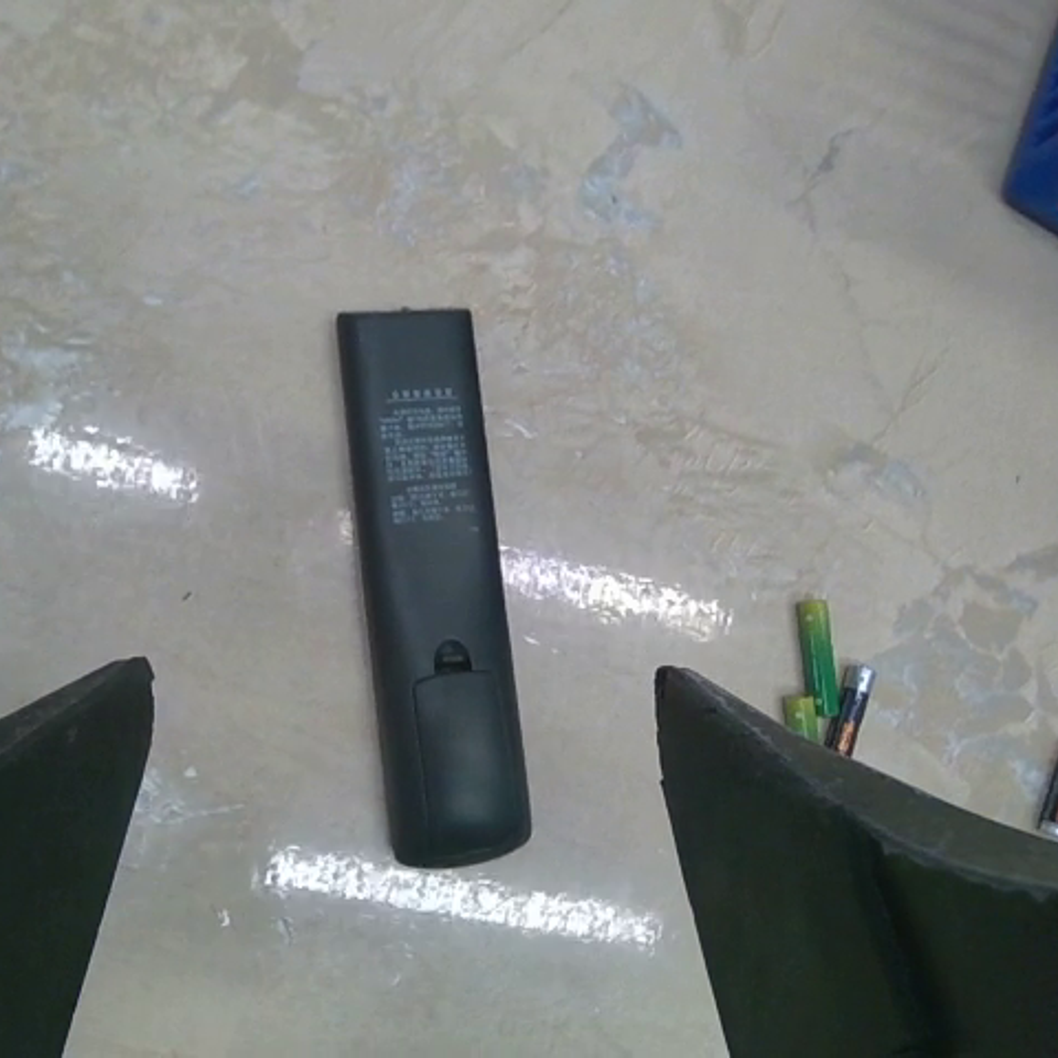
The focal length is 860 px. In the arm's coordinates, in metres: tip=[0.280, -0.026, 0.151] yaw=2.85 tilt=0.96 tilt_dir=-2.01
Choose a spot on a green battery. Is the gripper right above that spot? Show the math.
Green battery: pixel (814, 618)
Going straight down, the gripper lands at: (329, 651)
Error right in the picture ≈ 0.179 m
Error up in the picture ≈ 0.011 m
Picture right, in the arm's axes = (cos(yaw), sin(yaw)) = (cos(2.85), sin(2.85)) = (-0.958, 0.287)
Picture up, in the arm's axes = (-sin(yaw), cos(yaw)) = (-0.287, -0.958)
Move = error right × picture right + error up × picture up = 0.179 × (-0.958, 0.287) + 0.011 × (-0.287, -0.958) = (-0.175, 0.041) m
Target = tip + move = (0.280, -0.026) + (-0.175, 0.041) = (0.105, 0.015) m
Length of the move = √((-0.175)² + 0.041²) = 0.180 m
Lined up (within 0.02 m)? 0.180 ≥ 0.02, so no
